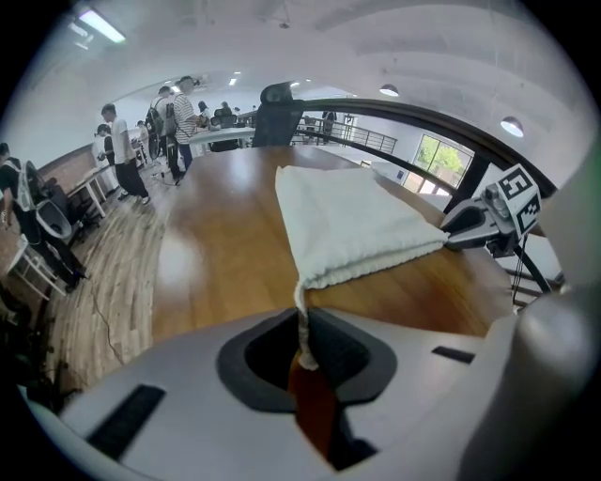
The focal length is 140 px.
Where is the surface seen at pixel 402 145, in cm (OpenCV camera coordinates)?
(432.7, -402.8, 463.6)

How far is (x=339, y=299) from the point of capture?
0.12 meters

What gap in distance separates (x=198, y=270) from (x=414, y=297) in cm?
23.5

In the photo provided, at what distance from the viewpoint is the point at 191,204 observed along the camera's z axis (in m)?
0.21

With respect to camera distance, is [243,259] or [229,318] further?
[243,259]

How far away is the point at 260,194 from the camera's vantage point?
0.818 ft

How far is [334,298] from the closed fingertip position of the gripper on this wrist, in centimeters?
2.7

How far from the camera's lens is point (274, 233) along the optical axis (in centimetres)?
17.9

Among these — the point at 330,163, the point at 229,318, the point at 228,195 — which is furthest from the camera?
the point at 330,163

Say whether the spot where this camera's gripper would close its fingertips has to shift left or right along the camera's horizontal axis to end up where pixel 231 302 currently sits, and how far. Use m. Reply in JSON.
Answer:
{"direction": "left", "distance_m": 0.069}

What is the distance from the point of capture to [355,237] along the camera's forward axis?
0.17 m

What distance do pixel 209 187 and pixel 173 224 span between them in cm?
12.8

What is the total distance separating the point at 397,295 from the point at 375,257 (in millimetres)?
49

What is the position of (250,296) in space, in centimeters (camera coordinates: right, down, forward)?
(-4.6, 5.1, 11.7)

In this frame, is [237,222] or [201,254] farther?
[237,222]

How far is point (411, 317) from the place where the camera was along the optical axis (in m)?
0.11

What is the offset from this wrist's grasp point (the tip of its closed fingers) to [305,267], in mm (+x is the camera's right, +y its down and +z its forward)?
(-4, -25, 31)

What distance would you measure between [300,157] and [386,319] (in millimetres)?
533

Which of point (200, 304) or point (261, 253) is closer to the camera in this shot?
point (200, 304)

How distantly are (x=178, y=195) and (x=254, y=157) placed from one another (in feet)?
1.01

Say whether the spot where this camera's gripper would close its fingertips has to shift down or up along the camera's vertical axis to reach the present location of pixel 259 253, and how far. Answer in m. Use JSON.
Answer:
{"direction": "up", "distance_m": 0.037}

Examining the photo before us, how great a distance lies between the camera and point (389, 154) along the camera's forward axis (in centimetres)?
50.8

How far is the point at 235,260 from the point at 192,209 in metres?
0.15

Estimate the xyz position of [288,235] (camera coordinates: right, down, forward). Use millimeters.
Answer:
(-16, -4, 176)

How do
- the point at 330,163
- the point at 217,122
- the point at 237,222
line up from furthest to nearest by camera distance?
the point at 217,122 → the point at 330,163 → the point at 237,222

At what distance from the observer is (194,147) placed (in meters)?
1.09

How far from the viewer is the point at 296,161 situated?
435 mm
